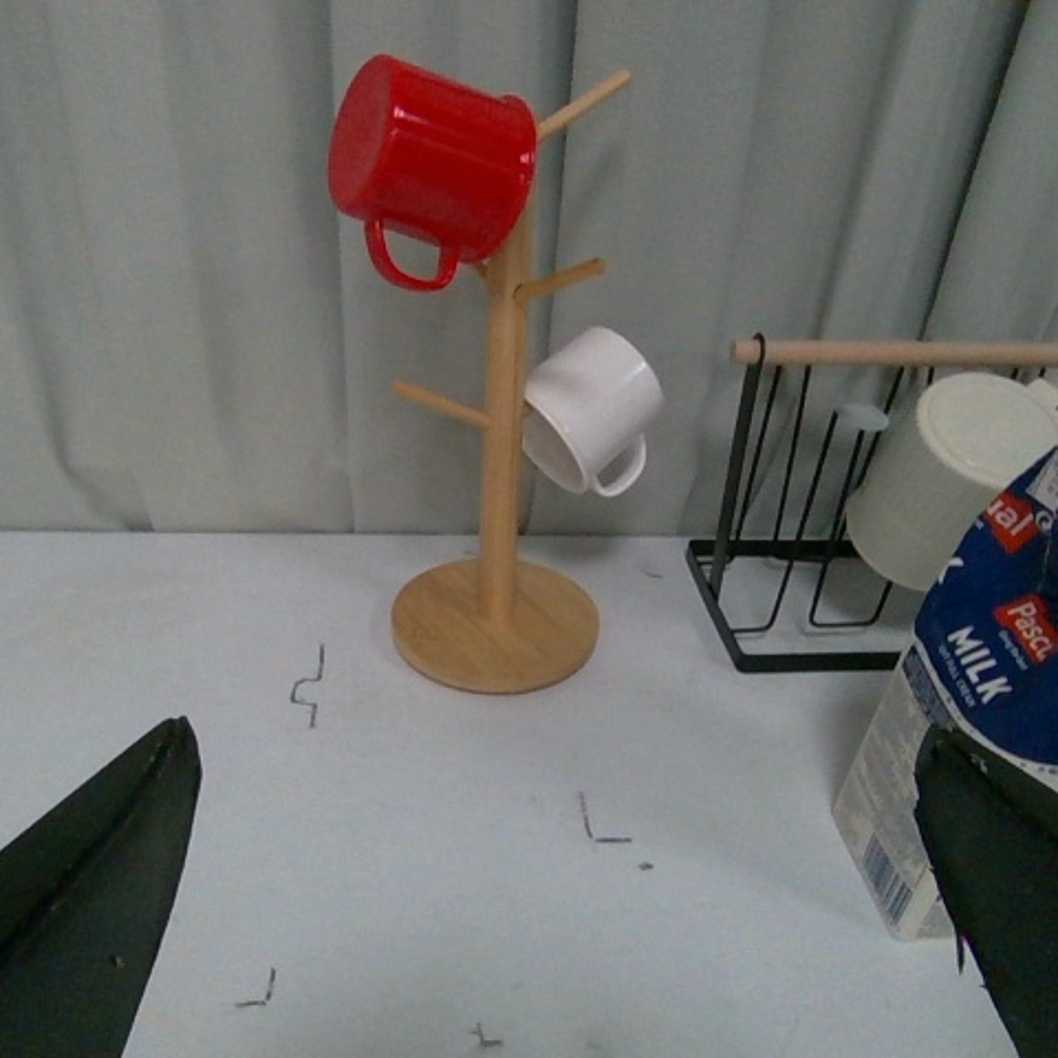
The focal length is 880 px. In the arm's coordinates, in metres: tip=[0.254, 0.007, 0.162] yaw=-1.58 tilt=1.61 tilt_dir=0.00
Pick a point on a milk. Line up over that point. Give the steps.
Milk: pixel (1034, 706)
Going straight down, the gripper lands: below the picture
Error right in the picture ≈ 0.185 m
Error up in the picture ≈ 0.150 m
Picture right, in the arm's axes = (cos(yaw), sin(yaw)) = (cos(-1.58), sin(-1.58)) = (-0.009, -1.000)
Picture up, in the arm's axes = (-sin(yaw), cos(yaw)) = (1.000, -0.009)
Move = error right · picture right + error up · picture up = 0.185 · (-0.009, -1.000) + 0.150 · (1.000, -0.009) = (0.148, -0.186) m
New position = tip + move = (0.254, 0.007) + (0.148, -0.186) = (0.402, -0.179) m
Length of the move = √(0.148² + (-0.186)²) = 0.238 m
Lined up before moving (within 0.02 m)? 0.238 ≥ 0.02, so no
